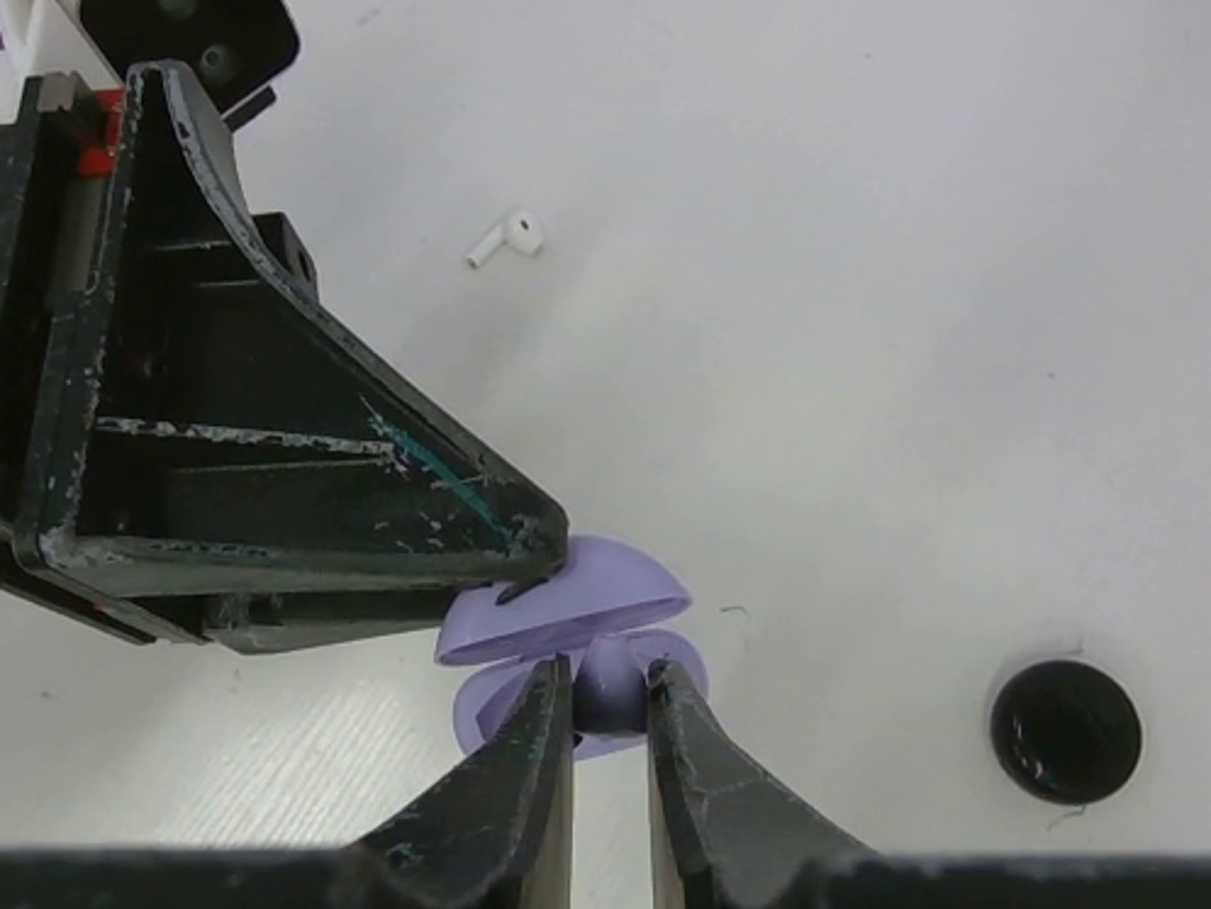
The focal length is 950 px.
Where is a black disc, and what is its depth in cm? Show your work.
Pixel: (1061, 725)
Endpoints: (992, 732), (1141, 732)
Span in pixels = 1141 - 992 = 149 px
True span ≈ 4.8 cm
Distance = focal length * true span / span in pixels = 950 * 4.8 / 149 = 30.6 cm
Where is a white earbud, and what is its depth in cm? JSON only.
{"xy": [520, 232], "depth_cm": 36.9}
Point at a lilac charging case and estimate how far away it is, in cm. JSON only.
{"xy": [612, 590], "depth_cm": 16.3}
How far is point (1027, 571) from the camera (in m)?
0.348
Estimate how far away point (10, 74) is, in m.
0.389
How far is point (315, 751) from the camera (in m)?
0.328
